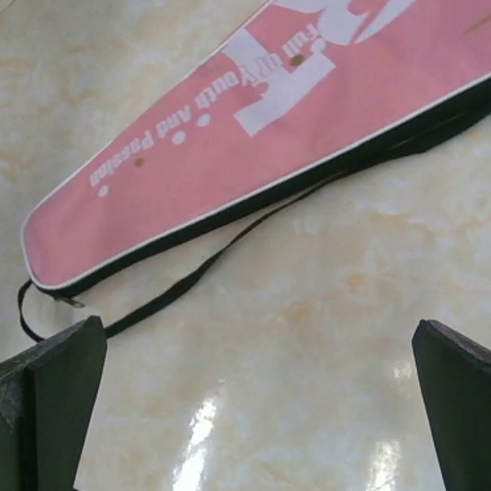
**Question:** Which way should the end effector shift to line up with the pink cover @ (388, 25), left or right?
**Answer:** right

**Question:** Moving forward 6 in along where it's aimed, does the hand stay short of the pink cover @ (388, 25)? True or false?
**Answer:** true

